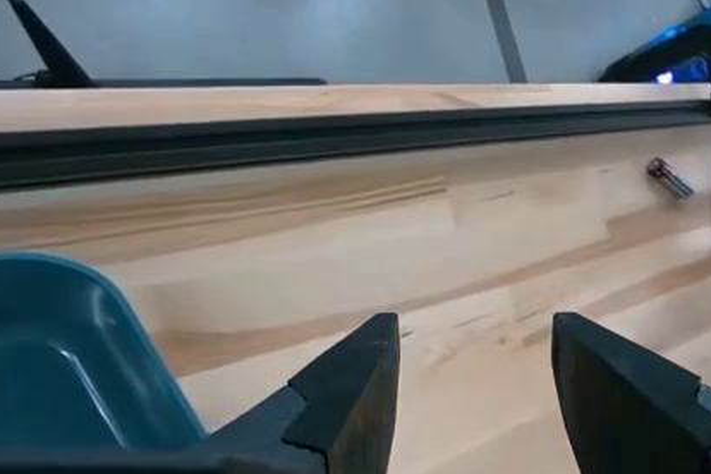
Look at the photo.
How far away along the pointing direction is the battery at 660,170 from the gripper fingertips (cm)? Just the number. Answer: 37.6
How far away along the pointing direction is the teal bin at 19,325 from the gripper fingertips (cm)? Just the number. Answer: 9.7
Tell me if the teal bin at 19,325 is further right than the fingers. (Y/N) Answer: N
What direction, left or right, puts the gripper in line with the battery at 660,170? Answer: right
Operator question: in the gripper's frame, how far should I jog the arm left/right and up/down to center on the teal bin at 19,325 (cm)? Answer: 17.4 to the left, then 5.0 down
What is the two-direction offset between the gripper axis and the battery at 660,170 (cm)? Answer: 18.5 to the right, then 4.9 down
